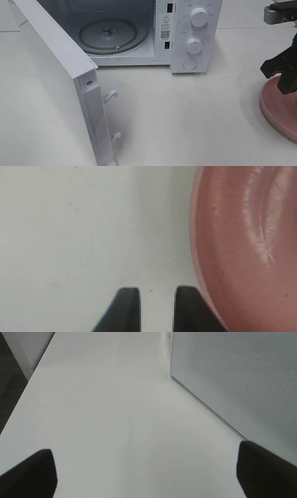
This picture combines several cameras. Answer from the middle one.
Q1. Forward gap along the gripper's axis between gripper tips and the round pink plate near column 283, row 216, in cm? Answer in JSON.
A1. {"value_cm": 13.4}

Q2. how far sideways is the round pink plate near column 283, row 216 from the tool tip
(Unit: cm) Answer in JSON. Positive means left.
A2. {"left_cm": -7.9}

